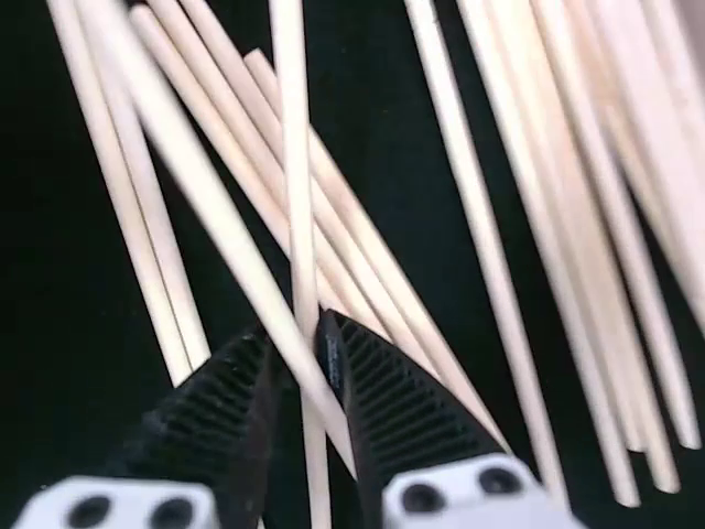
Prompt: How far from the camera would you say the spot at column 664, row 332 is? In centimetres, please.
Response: 15.0 cm, roughly.

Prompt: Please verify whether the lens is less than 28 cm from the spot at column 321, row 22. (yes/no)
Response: yes

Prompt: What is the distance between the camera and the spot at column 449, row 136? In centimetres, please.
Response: Around 13.0 cm.

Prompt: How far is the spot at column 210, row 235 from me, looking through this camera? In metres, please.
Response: Close to 0.128 m.

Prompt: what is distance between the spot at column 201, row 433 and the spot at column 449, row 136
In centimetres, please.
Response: 9.2 cm or so.

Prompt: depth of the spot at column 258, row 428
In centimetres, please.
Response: Looks like 9.8 cm.

